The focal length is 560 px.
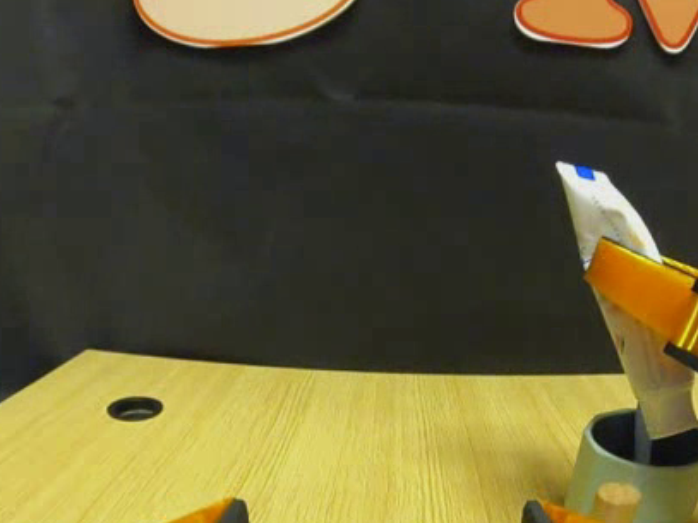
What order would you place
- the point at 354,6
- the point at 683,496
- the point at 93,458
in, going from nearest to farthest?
1. the point at 683,496
2. the point at 93,458
3. the point at 354,6

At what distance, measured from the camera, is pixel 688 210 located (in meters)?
0.528

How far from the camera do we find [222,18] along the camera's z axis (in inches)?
20.41

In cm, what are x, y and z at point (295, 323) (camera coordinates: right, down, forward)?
(-6.0, 7.8, 61.0)

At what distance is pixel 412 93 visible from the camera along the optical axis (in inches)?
20.65

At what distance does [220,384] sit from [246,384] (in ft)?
0.096

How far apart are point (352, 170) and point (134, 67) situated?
280 millimetres

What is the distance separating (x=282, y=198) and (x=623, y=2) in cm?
44.0

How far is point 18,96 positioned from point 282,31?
34.6 cm

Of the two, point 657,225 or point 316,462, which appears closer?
point 316,462

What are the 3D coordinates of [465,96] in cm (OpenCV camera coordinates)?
(11.5, -18.9, 52.0)

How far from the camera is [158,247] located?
1.972 ft

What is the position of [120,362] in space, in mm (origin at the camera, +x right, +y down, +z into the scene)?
(-282, 139, 623)

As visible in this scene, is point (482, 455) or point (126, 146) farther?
point (126, 146)

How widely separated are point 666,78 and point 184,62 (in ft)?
1.702

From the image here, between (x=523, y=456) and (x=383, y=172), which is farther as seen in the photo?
(x=383, y=172)

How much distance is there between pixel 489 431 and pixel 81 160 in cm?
55.1

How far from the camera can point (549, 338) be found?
58.7cm

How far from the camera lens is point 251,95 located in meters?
0.540

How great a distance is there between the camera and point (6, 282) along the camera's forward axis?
63.4 cm

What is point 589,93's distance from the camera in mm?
505

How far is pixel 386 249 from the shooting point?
57.5 cm

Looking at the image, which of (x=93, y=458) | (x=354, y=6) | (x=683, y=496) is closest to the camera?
(x=683, y=496)
